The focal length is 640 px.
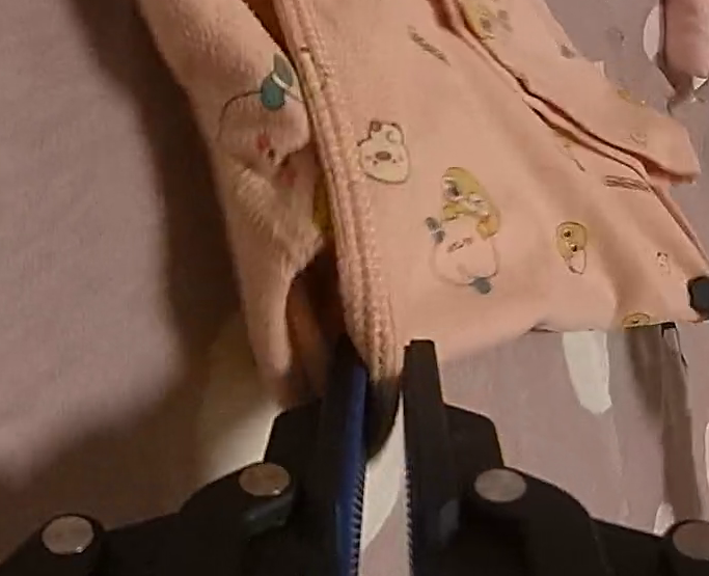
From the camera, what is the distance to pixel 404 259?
164 mm

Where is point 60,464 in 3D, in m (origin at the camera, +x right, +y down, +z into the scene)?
(-0.053, 0.033, 0.103)

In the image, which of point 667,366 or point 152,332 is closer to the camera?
point 152,332

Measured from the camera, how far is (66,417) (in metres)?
0.11

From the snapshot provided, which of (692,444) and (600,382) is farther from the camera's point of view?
(692,444)

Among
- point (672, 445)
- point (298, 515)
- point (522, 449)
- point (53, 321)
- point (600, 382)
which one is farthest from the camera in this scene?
point (672, 445)

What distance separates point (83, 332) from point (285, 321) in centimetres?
3.9

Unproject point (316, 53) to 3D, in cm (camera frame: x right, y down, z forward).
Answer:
(-0.8, -4.4, 11.5)

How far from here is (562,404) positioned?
0.873 ft

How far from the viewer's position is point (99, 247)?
0.12 meters

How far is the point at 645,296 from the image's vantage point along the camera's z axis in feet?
0.90

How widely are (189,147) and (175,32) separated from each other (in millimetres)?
34

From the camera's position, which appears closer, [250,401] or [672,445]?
[250,401]

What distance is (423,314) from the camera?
0.559ft

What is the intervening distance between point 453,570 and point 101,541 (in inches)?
1.63

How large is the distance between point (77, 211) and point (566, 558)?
10.3 cm

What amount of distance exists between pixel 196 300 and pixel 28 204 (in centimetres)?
4.2

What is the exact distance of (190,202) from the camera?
138 mm

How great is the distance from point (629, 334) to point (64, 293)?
335mm

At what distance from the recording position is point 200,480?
0.413 ft

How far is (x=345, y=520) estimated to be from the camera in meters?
0.07

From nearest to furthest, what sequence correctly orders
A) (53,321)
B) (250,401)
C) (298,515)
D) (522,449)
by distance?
(298,515) → (53,321) → (250,401) → (522,449)

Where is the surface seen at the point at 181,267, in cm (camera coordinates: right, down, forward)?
(-3.7, -0.4, 13.3)
